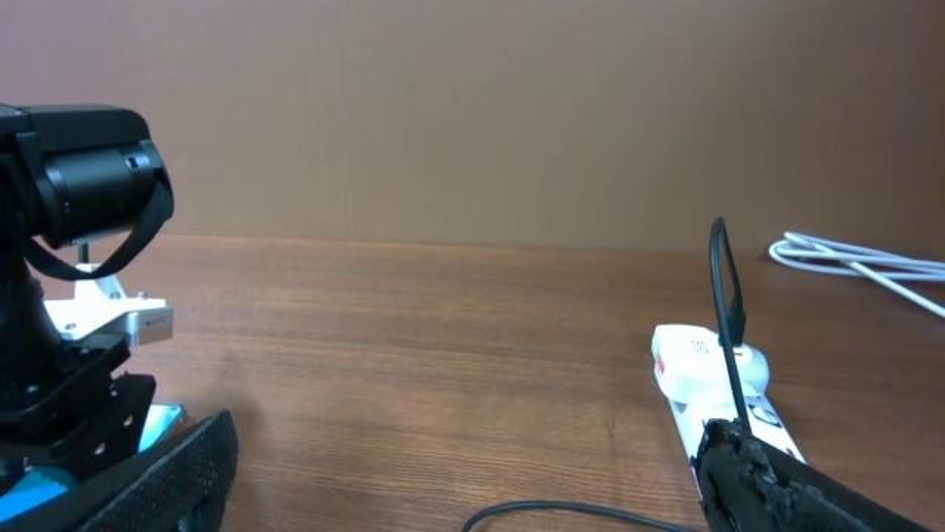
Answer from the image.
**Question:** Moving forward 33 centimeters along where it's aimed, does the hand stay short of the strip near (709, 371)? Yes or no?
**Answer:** No.

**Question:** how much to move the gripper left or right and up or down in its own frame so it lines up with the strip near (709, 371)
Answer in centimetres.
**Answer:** 16.1 centimeters to the right, then 12.7 centimeters down.

